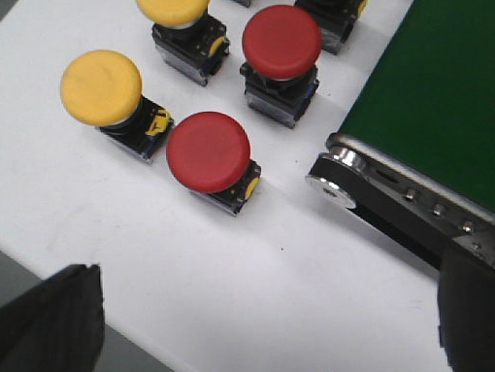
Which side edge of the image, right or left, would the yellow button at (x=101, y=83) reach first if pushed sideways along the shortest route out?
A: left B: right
A: left

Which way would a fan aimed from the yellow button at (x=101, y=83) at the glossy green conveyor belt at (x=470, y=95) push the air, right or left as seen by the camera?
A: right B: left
A: right

